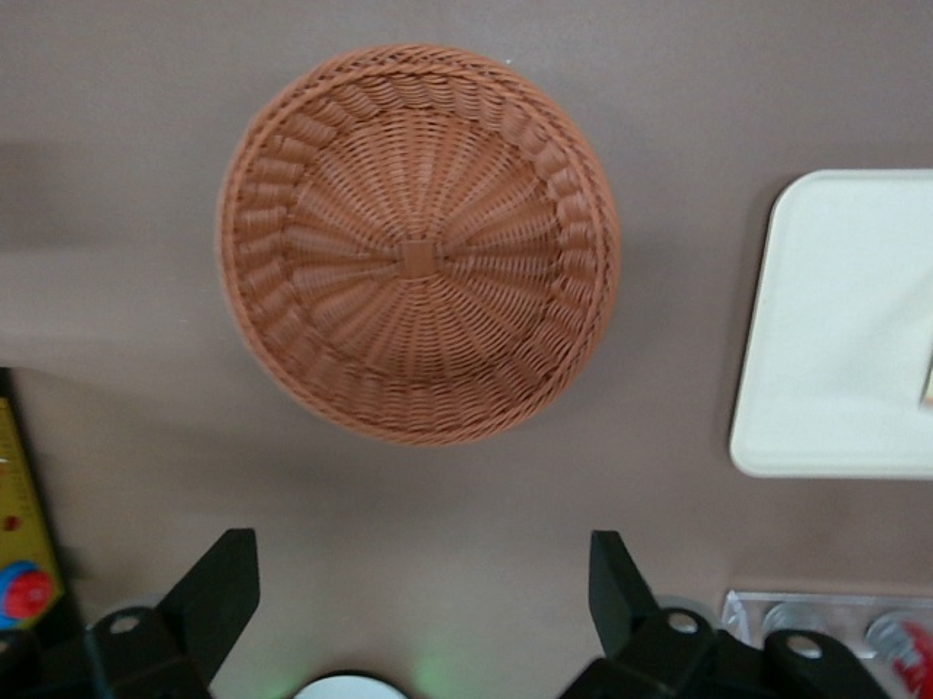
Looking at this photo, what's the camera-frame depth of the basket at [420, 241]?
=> roughly 0.450 meters
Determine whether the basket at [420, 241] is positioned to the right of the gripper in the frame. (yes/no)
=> no
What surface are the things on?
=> A plain greyish-brown surface
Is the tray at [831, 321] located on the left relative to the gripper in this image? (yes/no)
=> no
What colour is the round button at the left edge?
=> The round button is red.
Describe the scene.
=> A round, reddish-brown woven basket sits empty near the middle of a plain greyish-brown surface, with a white rounded tray partly in view on the right. At the lower left is part of a yellow object with a red and blue button, and at the lower right is a clear container with a red-and-white item. Two black gripper fingers reach in from the bottom, with part of a white round object between them.
